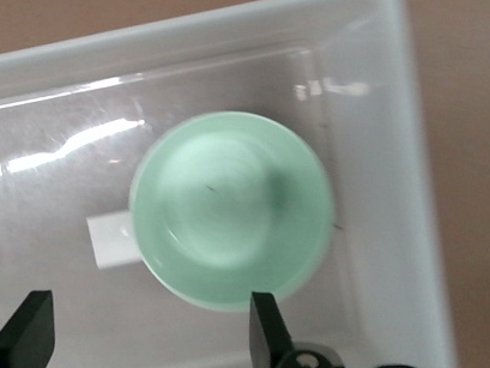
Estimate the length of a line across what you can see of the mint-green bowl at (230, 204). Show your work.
True size ≈ 12.7 cm
Opposite edges: (136, 239), (327, 180)
Size in the image = √((327 − 136)² + (239 − 180)²) = 200 px
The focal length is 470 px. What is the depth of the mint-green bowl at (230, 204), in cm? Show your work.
Distance = focal length × true size ÷ size in the image = 470 × 12.7 ÷ 200 = 29.8 cm
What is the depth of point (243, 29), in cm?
24.8
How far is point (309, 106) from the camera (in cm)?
32.1
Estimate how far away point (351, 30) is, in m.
0.26
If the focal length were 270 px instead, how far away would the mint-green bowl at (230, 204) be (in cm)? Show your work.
Distance = focal length × true size ÷ size in the image = 270 × 12.7 ÷ 200 = 17.1 cm
